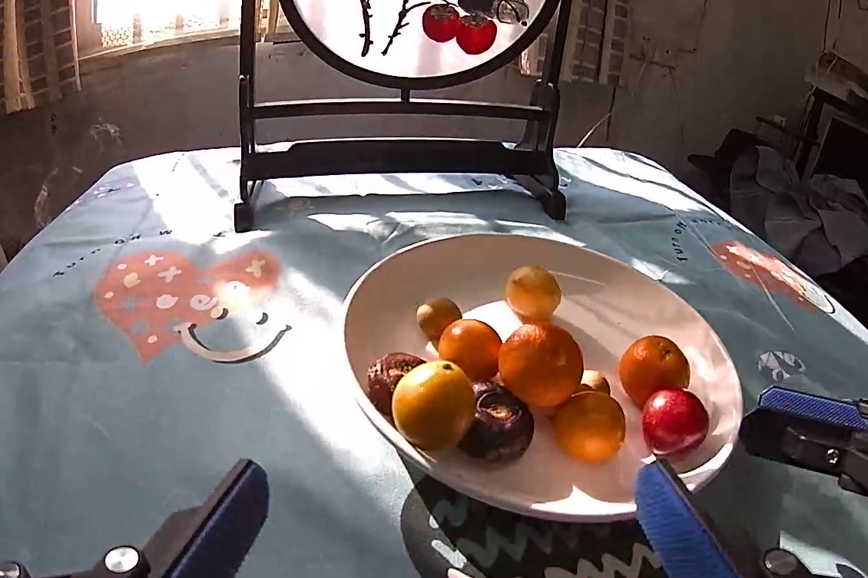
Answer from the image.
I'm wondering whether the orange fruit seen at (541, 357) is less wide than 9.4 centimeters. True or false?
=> true
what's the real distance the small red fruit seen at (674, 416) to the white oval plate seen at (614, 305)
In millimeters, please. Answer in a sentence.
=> The white oval plate seen at (614, 305) lies at a distance from the small red fruit seen at (674, 416) of about 154 millimeters.
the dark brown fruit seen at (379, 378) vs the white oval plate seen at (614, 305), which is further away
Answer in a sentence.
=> Between the dark brown fruit seen at (379, 378) and the white oval plate seen at (614, 305), the object deeper in the scene is the white oval plate.
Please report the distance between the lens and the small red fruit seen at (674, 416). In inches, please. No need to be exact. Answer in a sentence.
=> The small red fruit seen at (674, 416) is at a depth of 9 inches.
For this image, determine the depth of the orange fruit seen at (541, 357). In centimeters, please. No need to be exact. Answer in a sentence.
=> The estimated depth of the orange fruit seen at (541, 357) from the camera is 23 centimeters.
